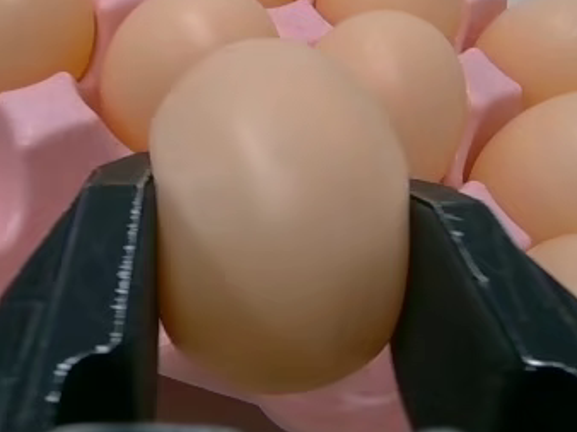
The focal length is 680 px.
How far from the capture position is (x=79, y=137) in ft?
0.452

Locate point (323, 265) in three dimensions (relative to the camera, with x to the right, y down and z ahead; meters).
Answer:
(0.004, 0.005, 0.077)

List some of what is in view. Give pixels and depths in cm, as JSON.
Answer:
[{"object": "egg", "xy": [277, 120], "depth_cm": 8.1}]

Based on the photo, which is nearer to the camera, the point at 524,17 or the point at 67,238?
the point at 67,238

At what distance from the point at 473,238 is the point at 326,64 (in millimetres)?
31

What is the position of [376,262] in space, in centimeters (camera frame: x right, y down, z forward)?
(1.0, 0.5, 8.1)

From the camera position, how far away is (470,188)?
5.95 inches

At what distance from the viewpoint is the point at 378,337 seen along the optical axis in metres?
0.086

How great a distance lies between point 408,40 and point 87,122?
0.072m

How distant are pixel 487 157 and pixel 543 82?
0.099 ft

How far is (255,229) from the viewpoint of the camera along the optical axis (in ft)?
0.251

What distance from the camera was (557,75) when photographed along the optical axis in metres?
0.170

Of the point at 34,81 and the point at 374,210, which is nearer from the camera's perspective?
the point at 374,210

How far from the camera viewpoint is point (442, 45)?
15.5cm

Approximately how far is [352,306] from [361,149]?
0.019 meters

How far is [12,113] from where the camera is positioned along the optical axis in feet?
0.450

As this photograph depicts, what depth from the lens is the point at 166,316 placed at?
0.084 meters

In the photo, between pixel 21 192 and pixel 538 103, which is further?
pixel 538 103
